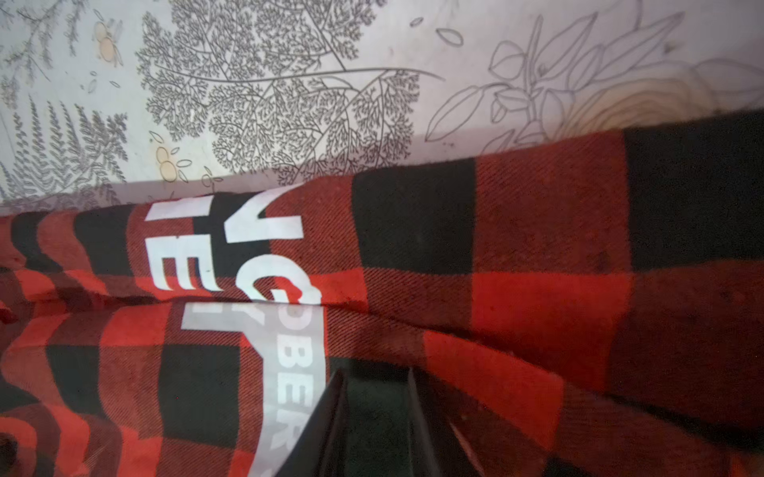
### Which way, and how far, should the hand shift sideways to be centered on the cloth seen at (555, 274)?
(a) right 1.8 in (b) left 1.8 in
a

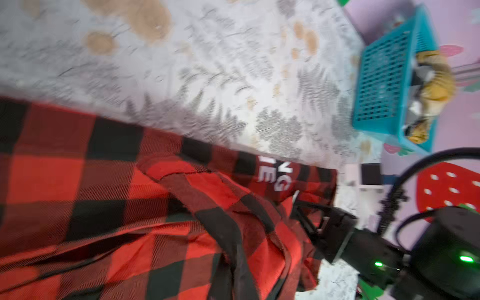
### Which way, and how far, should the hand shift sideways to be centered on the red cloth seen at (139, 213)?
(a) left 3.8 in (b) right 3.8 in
a

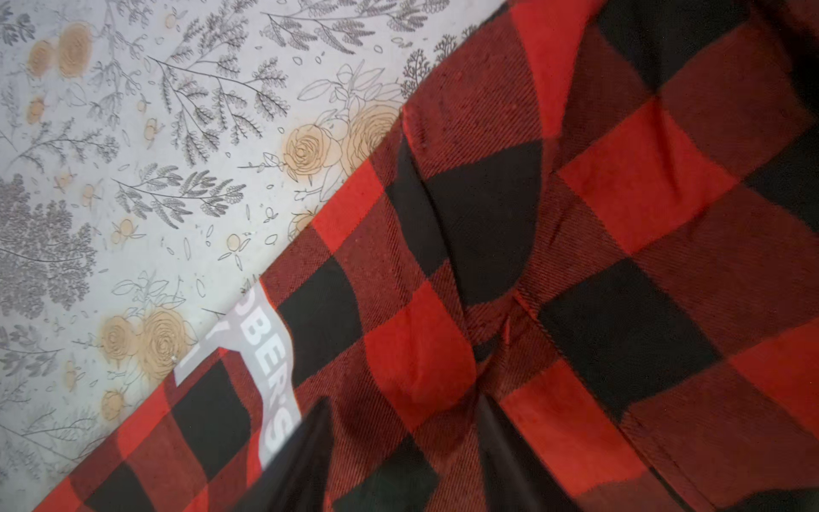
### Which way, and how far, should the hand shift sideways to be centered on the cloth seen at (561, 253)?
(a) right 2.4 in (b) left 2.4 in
a

